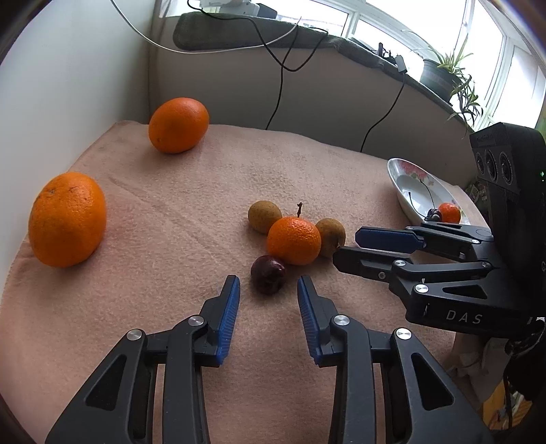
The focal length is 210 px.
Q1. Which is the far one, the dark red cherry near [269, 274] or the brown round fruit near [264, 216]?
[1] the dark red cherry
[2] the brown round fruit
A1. 2

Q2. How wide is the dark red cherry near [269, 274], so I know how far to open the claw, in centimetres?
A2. 2.3 centimetres

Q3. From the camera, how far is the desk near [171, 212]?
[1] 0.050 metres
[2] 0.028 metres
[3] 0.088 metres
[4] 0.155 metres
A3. 4

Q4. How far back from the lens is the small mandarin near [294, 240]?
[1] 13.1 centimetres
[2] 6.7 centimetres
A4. 1

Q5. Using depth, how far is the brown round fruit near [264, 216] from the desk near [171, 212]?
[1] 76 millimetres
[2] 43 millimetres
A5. 1

